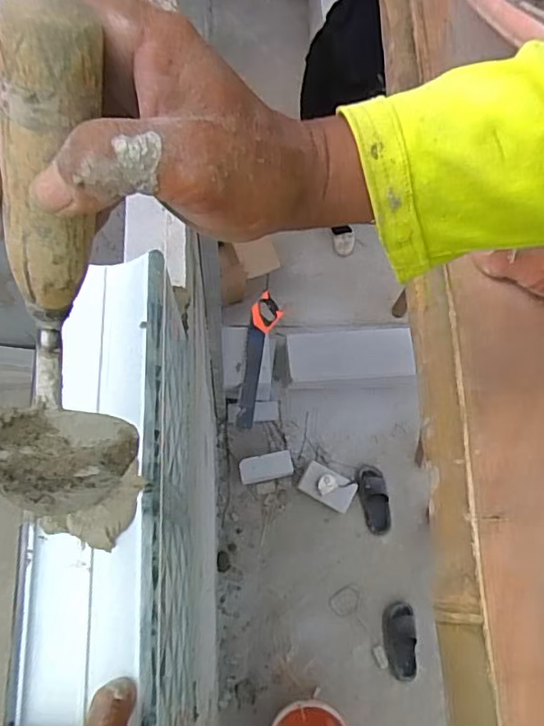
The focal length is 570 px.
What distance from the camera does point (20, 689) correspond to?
34.0 centimetres

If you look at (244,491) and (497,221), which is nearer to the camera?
(497,221)

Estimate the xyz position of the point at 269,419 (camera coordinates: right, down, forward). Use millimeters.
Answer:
(-11, 235, 2370)

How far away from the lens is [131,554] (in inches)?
14.92

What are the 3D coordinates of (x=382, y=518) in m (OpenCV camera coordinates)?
(0.440, 0.619, 2.290)

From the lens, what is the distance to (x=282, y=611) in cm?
216.3

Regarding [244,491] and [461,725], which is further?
[244,491]

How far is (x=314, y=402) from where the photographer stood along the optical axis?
2.390 meters

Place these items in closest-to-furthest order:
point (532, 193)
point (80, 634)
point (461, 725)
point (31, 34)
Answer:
point (31, 34) → point (532, 193) → point (80, 634) → point (461, 725)

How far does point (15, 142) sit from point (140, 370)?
0.830 feet

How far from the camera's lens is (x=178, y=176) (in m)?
0.180

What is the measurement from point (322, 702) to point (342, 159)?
2174mm

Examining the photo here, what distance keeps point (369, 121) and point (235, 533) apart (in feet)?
7.076

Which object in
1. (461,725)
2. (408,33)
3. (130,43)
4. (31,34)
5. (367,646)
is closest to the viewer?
(31,34)

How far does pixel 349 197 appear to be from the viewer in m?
0.233

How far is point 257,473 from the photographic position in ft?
7.456

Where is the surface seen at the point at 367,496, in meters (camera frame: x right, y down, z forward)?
(0.378, 0.533, 2.289)

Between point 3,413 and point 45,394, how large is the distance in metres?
0.020

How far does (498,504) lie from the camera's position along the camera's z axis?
0.419 meters

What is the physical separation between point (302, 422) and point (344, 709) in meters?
1.058

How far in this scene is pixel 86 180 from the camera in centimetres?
17.6

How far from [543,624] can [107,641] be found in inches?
11.51

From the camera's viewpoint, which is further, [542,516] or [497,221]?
[542,516]
